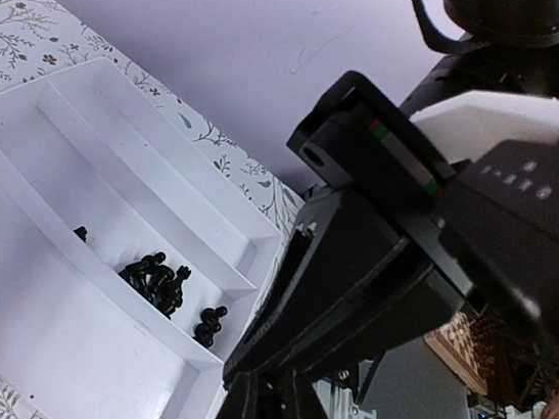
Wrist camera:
What distance separates the surface at column 229, row 237 from the camera?
A: 34.7cm
B: 159.8cm
C: 96.0cm
D: 57.7cm
=> A
What distance separates the surface at column 250, row 418 from the camera?
A: 22.0cm
B: 6.9cm
C: 15.0cm
D: 10.2cm
=> B
What distance separates the surface at column 320, row 79 from the camera?
A: 45.0cm
B: 10.9cm
C: 22.2cm
=> A
What distance separates the surface at column 433, row 337 from the camera?
A: 55.7cm
B: 96.0cm
C: 32.3cm
D: 18.7cm
=> A
